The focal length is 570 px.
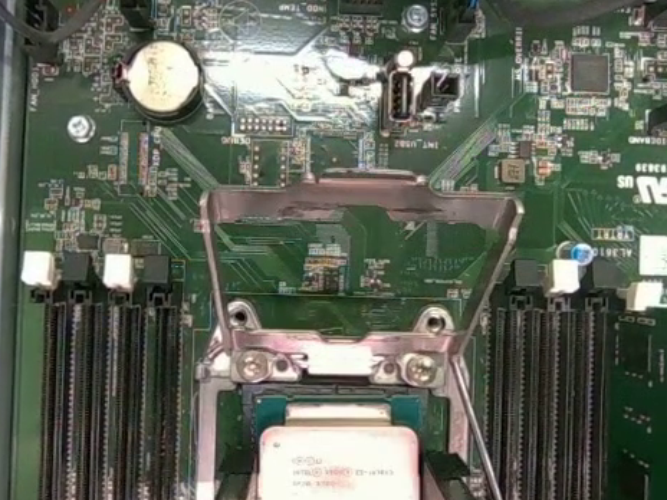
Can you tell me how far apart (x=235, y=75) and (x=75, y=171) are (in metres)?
0.053

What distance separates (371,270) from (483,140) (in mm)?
50

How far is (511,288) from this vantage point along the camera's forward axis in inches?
6.06

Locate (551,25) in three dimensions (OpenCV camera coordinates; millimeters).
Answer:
(61, -63, 163)

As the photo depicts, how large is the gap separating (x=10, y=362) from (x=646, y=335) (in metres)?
0.170

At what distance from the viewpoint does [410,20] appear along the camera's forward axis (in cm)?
16.7

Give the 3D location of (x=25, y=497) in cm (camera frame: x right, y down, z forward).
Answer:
(-8.6, 7.0, 15.4)

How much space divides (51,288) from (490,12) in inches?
5.73

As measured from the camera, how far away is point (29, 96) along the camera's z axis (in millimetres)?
159

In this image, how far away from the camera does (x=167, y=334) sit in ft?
0.518

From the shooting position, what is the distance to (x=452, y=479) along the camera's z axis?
5.41 inches

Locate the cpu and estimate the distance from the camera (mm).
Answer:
(337, 497), 151 mm

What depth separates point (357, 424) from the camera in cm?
15.5

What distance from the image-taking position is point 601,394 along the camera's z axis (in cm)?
16.2

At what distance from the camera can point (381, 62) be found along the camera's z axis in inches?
6.56
